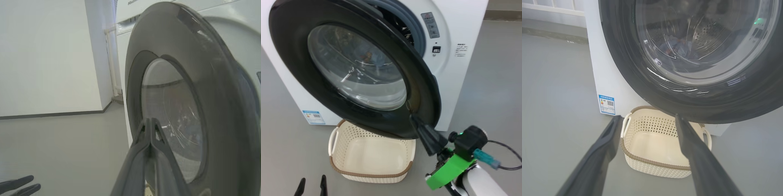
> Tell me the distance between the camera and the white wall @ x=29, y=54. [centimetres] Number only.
152
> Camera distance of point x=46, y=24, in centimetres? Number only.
141
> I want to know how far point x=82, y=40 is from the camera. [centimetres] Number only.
141
